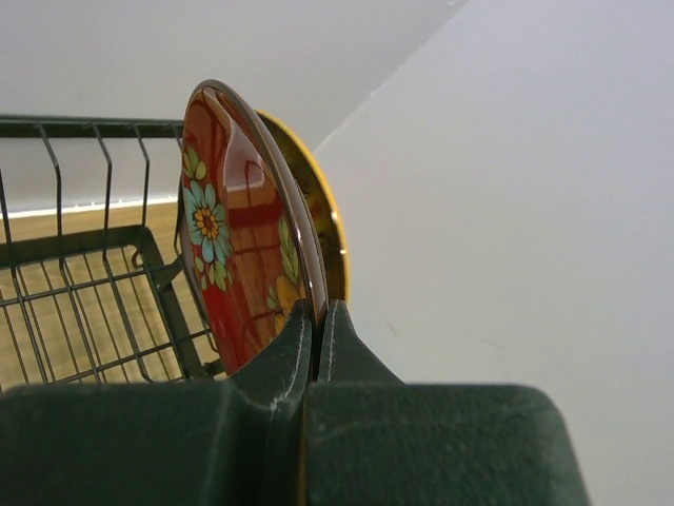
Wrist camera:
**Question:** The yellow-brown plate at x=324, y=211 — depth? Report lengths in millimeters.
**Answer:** It's roughly 173 mm from the lens.

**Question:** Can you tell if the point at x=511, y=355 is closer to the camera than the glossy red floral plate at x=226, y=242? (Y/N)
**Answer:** N.

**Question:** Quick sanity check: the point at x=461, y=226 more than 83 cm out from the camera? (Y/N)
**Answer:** N.

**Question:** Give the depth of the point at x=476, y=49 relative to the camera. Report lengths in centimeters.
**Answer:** Approximately 38 cm.

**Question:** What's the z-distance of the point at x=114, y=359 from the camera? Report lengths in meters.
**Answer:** 0.39 m from the camera.

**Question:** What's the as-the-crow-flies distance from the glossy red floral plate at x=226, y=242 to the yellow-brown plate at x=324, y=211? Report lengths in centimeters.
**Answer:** My estimate is 6 cm.

